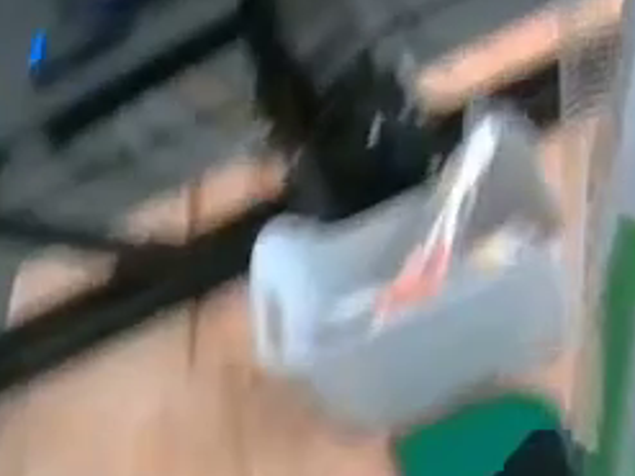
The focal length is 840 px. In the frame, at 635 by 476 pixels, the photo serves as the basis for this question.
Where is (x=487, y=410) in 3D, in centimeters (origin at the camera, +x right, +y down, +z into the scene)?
(10.0, 10.2, 48.2)

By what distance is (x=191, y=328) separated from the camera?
2.281ft

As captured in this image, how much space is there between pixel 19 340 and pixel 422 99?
0.406m

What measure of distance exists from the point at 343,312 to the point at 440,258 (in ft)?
0.315

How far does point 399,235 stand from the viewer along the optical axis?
1.904ft

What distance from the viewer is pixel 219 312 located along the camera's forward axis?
27.22 inches

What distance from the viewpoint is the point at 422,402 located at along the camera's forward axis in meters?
0.499

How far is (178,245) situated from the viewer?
70.1 cm

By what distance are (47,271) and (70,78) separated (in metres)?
0.250

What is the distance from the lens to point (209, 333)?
68.1 cm

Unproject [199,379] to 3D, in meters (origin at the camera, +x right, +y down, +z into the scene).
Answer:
(-0.083, 0.104, 0.642)

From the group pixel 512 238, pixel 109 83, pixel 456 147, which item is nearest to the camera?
pixel 512 238

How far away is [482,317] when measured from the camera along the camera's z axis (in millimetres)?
460

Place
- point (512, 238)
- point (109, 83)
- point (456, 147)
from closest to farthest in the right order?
1. point (512, 238)
2. point (456, 147)
3. point (109, 83)

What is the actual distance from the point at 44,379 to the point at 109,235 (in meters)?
0.143

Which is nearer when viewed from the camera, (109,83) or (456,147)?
(456,147)

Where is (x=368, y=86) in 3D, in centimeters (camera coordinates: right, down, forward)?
(4.3, -11.8, 67.5)

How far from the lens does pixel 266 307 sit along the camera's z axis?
0.533 metres

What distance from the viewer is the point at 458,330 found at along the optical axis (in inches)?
18.31

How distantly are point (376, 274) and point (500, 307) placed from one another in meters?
0.147

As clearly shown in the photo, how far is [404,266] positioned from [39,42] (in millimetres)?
746

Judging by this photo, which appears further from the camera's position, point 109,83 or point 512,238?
point 109,83
